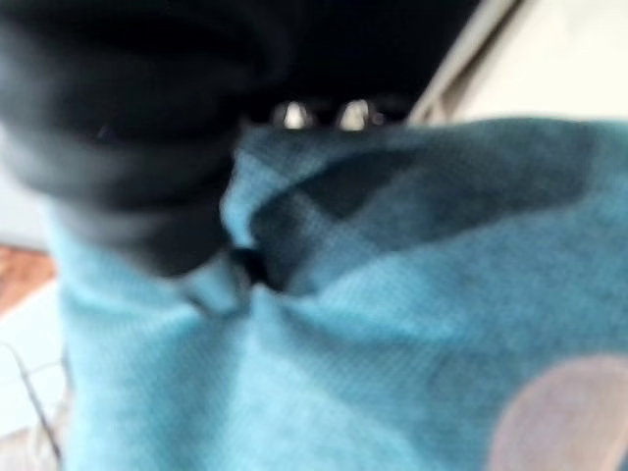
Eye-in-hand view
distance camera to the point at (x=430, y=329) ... 0.09 m
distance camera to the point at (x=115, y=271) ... 0.10 m
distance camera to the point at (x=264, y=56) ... 0.06 m
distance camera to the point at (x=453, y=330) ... 0.09 m
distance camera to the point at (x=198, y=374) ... 0.11 m
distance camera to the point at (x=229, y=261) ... 0.09 m
